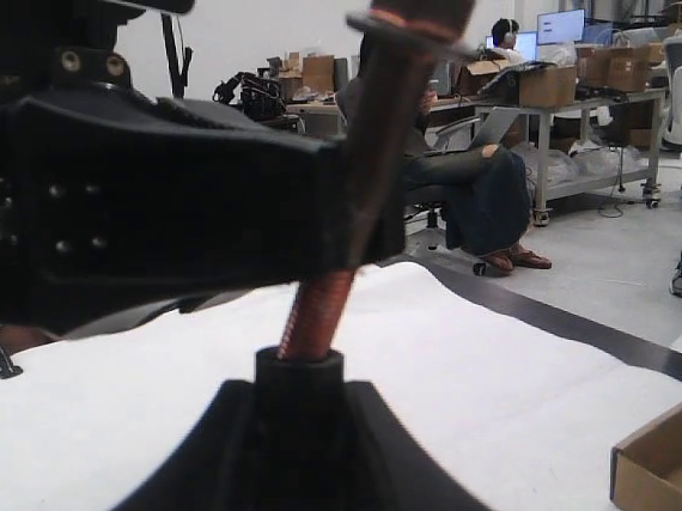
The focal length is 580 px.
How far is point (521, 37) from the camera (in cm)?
575.5
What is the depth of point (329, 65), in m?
5.041
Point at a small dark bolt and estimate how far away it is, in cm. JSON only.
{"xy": [10, 370], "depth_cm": 63.0}
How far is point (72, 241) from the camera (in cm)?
13.0
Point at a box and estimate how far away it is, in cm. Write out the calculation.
Location: (550, 86)
Endpoints: (547, 67), (547, 107)
Span in the image = 107 - 67 = 40 px
Real span ~ 21.4 cm
Depth = focal length * real span / span in the image = 580 * 21.4 / 40 = 310.3 cm
